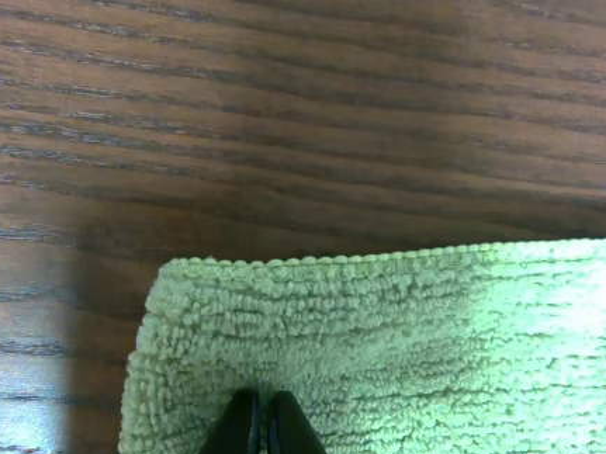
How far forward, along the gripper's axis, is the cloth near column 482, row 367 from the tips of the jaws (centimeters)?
0.8 centimeters

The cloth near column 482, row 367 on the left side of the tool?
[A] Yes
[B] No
[B]

